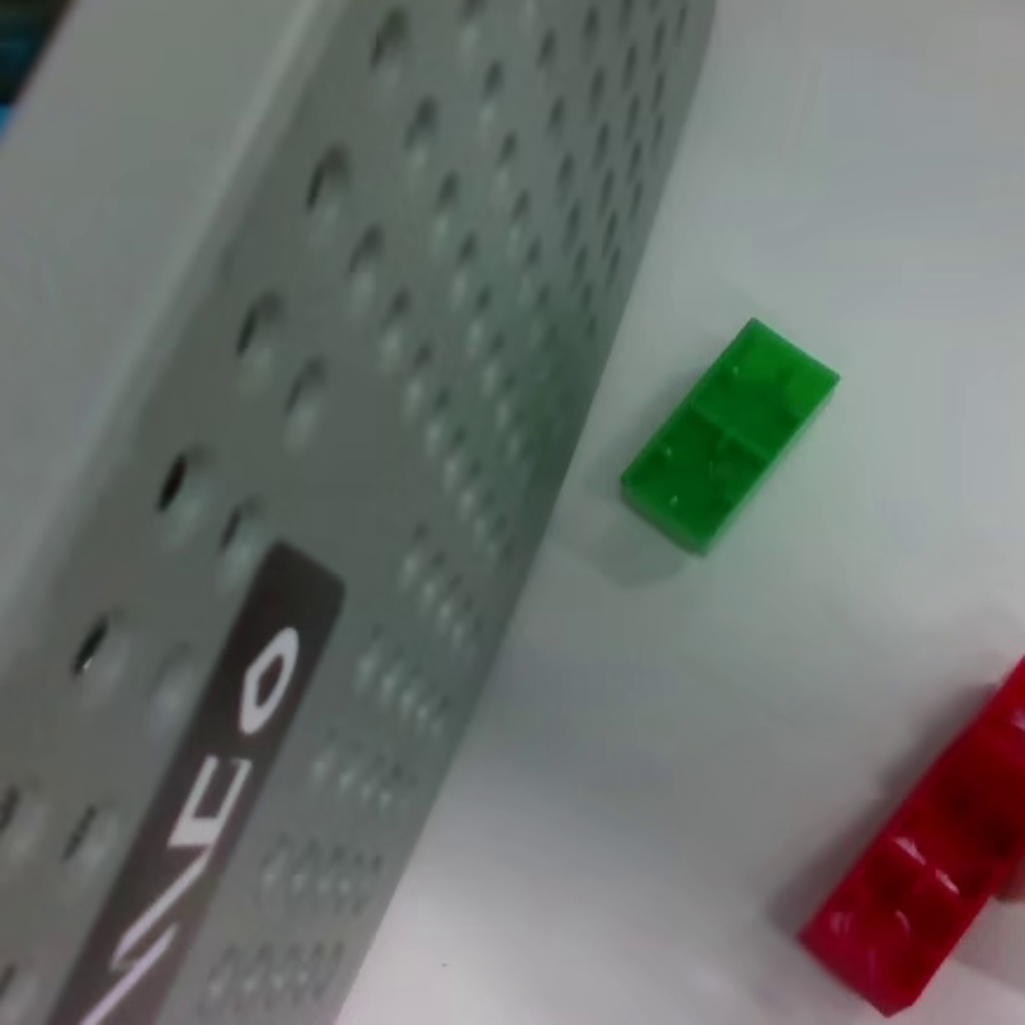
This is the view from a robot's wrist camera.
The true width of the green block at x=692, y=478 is 15 mm.
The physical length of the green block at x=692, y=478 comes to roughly 33 mm.
